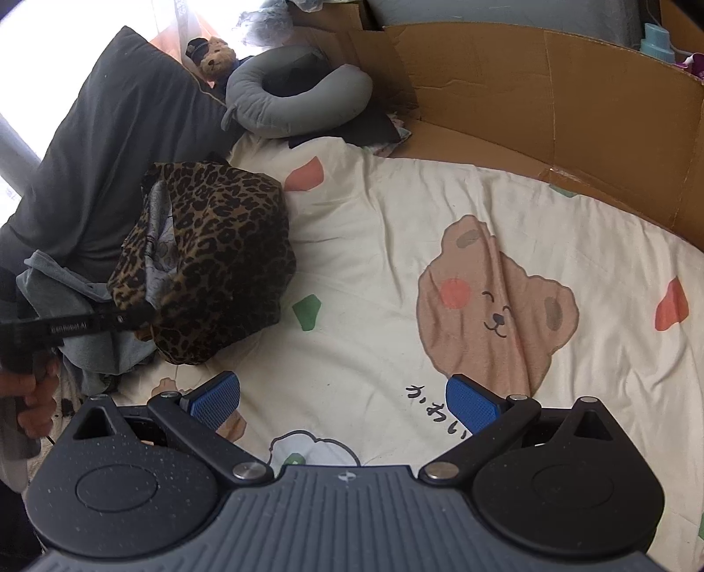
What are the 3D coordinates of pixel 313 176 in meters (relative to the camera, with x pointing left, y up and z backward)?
(0.059, 0.202, -0.510)

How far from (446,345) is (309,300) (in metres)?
0.190

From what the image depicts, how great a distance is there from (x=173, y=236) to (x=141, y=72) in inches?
16.80

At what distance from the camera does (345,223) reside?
475 mm

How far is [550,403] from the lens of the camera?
0.251 metres

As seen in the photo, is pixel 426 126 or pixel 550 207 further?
pixel 426 126

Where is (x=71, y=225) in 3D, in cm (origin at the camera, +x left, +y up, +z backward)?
(59.1, 15.9, -49.8)

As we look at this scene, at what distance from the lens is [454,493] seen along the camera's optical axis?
51 millimetres

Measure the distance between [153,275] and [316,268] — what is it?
0.220m

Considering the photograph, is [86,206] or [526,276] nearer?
[526,276]

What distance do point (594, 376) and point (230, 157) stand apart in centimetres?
69.9

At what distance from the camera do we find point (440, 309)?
0.348m

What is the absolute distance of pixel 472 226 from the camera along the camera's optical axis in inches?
14.94

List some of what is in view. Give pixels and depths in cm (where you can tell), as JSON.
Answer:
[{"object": "window", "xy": [27, 66]}, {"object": "cardboard wall", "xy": [550, 88], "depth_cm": 30.5}]

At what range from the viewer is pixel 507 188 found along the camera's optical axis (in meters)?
0.391

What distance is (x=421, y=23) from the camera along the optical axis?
14.63 inches

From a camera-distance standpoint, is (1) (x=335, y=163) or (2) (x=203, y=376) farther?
(1) (x=335, y=163)

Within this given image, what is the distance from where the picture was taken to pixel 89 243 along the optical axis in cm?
53.5
